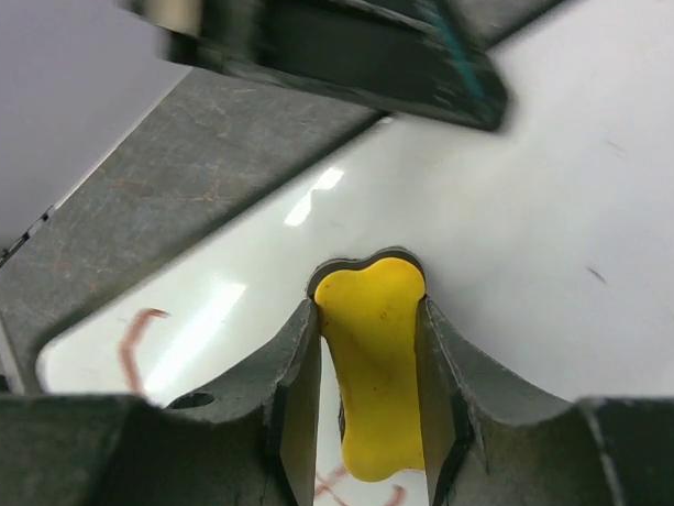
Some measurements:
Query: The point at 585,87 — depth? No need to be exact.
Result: Approximately 0.14 m
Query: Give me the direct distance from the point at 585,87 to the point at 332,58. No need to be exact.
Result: Approximately 0.08 m
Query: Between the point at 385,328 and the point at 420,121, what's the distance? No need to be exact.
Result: Approximately 0.06 m
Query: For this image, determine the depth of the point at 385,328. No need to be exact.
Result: Approximately 0.14 m
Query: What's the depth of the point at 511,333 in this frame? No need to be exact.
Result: Approximately 0.16 m
